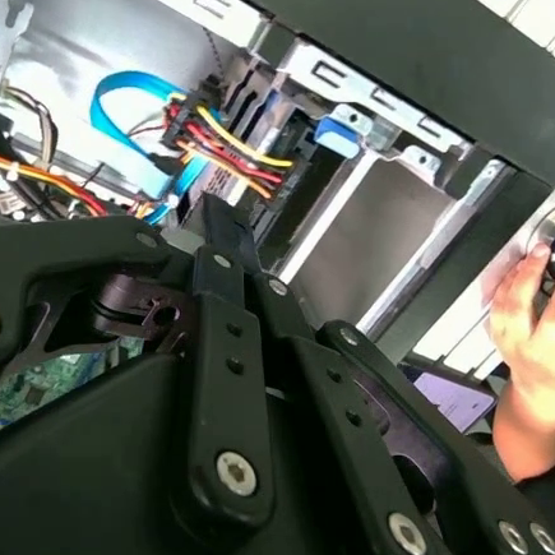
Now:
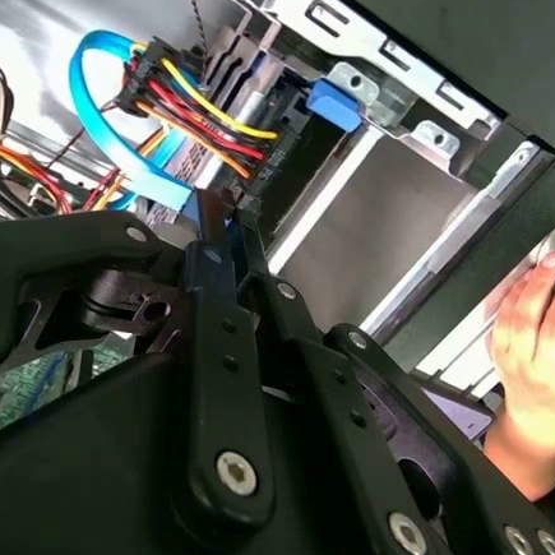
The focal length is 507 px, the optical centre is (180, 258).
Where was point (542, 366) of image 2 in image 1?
[537, 346]
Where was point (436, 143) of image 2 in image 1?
[421, 163]
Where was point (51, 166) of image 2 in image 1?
[86, 185]
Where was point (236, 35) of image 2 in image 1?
[249, 68]
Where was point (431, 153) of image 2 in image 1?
[418, 170]
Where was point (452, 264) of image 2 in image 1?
[439, 260]
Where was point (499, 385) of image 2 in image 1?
[501, 366]
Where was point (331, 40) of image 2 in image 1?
[332, 90]
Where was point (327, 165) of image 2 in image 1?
[333, 183]
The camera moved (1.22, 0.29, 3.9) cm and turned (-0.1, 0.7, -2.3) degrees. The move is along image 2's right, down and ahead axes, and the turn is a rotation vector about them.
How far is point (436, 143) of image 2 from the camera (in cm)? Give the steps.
In image 1: (421, 163)
Lens distortion: small
Without the rotation = (421, 163) rotated by (0.1, -0.7, 2.3) degrees = (417, 172)
Shift in y = 172 - 143 = 29 px
Pixels from centre = 172 - 258 = -86 px
Depth = (focal length * move down - pixels from centre * move ahead) / shift = (507 * 0.29 - (-86) * 3.9) / 29 = (147.03 - (-335.4)) / 29 = 482.43 / 29 = 16.6 cm
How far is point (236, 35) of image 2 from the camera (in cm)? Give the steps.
In image 1: (249, 68)
Lens distortion: small
Without the rotation = (249, 68) rotated by (0.1, -0.7, 2.3) degrees = (250, 70)
Shift in y = 70 - 35 = 35 px
Pixels from centre = 70 - 258 = -188 px
Depth = (focal length * move down - pixels from centre * move ahead) / shift = (507 * 0.29 - (-188) * 3.9) / 35 = (147.03 - (-733.2)) / 35 = 880.23 / 35 = 25.1 cm
